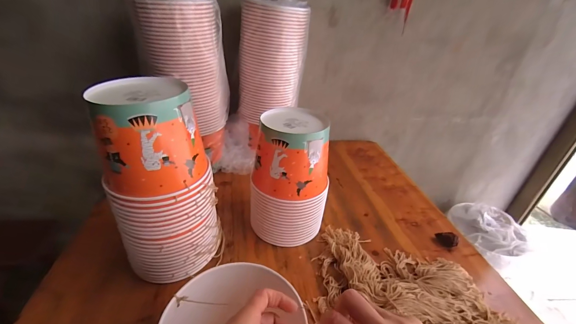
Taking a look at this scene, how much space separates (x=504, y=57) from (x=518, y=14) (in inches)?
5.36

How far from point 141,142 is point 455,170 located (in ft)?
4.161

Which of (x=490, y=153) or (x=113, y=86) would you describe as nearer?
(x=113, y=86)

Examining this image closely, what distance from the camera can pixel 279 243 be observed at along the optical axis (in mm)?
549

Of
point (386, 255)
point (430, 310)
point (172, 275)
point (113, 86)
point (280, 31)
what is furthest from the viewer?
point (280, 31)

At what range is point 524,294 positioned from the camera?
51.23 inches

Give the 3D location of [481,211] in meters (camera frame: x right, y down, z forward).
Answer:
(0.792, 0.202, 1.087)

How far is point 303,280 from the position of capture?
49.6 centimetres

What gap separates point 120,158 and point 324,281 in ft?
1.279

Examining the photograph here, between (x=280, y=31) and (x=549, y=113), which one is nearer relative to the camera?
(x=280, y=31)

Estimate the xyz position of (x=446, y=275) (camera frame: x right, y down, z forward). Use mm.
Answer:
(281, 202, 470)

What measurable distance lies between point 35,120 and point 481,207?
172.7 cm

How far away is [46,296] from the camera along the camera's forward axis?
0.436 m

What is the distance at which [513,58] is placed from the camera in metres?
0.969

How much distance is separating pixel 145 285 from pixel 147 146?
0.894 feet

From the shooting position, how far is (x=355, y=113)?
94.4cm

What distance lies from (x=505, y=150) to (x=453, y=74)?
49.3cm

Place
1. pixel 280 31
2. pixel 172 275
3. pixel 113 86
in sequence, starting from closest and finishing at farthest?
pixel 113 86
pixel 172 275
pixel 280 31

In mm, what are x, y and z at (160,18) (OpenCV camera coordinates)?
(-246, -278, 514)

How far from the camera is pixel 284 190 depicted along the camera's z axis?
0.490 m

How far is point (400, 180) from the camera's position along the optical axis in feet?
2.583

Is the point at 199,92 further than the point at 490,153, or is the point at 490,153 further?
the point at 490,153

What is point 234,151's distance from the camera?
0.808 m
